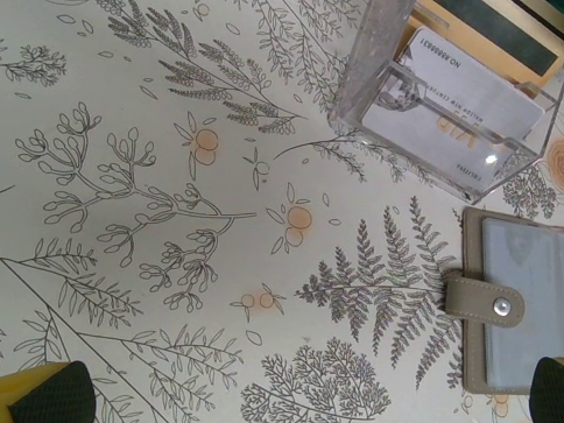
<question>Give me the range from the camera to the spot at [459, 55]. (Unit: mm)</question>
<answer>About 220 mm.</answer>
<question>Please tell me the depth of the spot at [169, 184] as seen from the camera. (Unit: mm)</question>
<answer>Its depth is about 204 mm.</answer>
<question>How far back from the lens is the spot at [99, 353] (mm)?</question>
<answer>Somewhere near 182 mm.</answer>
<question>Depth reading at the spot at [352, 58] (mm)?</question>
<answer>Its depth is about 247 mm.</answer>
